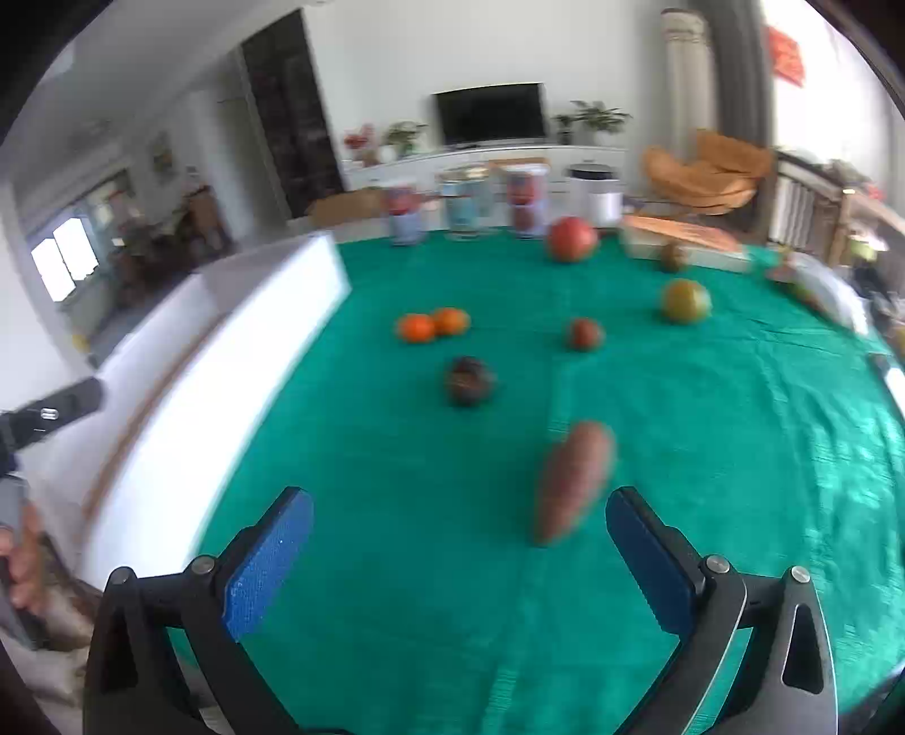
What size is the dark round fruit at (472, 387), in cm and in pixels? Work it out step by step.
Real size ≈ 3.9 cm
Endpoints: (451, 366), (485, 400)
Apparent size = √((485 - 451)² + (400 - 366)²) = 48 px
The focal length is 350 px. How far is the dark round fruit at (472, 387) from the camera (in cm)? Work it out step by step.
Distance = focal length × real size / apparent size = 350 × 3.9 / 48 = 28.4 cm
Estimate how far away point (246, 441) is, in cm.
28.6
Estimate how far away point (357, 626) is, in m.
0.166
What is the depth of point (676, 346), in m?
0.290
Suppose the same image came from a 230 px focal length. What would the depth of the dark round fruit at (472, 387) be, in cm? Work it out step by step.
Distance = focal length × real size / apparent size = 230 × 3.9 / 48 = 18.7 cm
